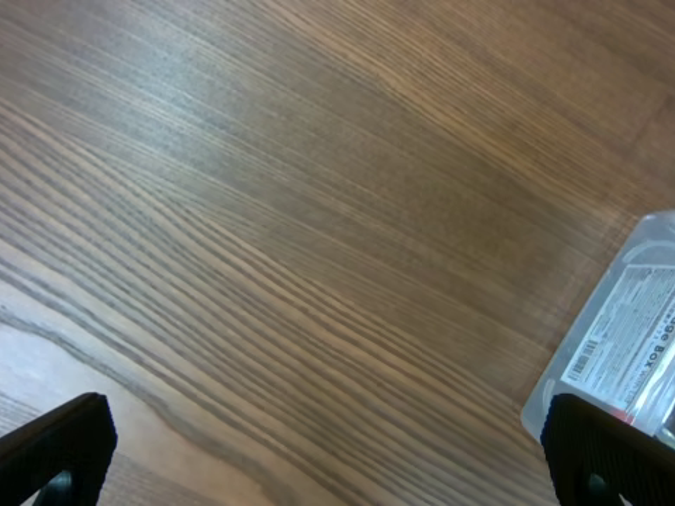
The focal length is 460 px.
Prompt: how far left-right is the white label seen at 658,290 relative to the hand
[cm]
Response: Right 17.1 cm.

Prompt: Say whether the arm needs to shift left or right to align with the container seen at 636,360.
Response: Right.

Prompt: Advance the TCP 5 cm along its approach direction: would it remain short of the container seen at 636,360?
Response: Yes.

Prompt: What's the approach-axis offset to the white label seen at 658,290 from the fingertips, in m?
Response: 0.135 m.

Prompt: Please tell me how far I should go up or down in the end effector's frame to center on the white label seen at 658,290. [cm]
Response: Down 4.9 cm.

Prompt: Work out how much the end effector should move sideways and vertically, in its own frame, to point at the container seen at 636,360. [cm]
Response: Right 15.1 cm, down 7.4 cm.

